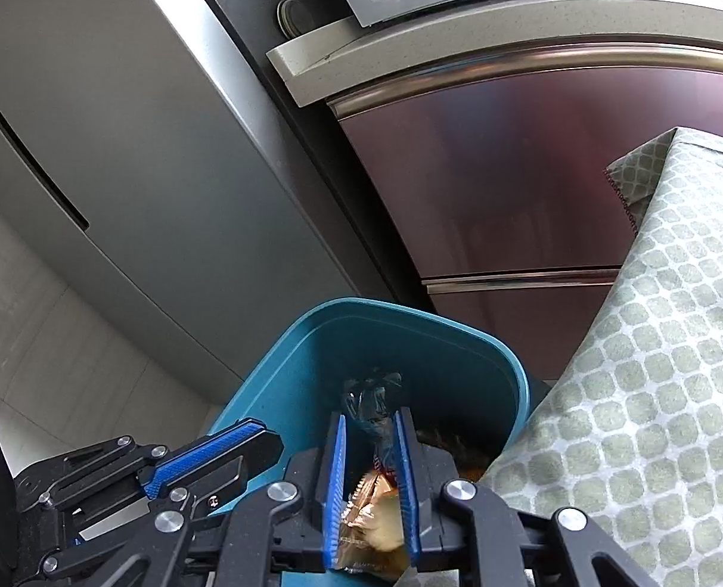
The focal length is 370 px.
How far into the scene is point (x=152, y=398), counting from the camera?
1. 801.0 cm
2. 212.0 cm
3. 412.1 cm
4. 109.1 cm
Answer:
4
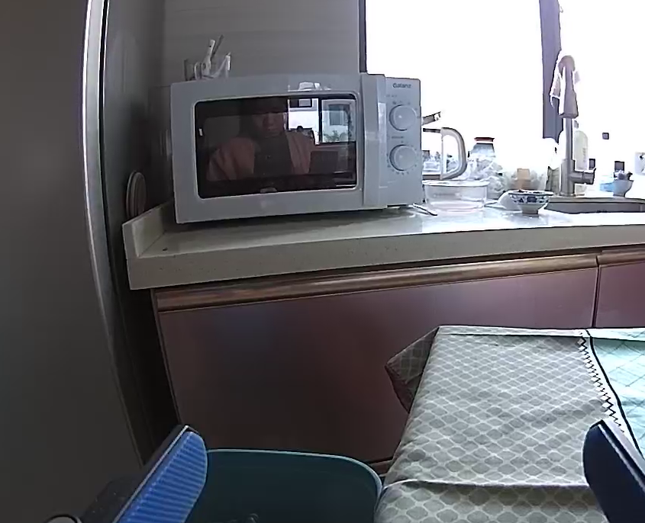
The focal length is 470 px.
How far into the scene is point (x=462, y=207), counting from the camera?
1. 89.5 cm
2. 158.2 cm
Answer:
1
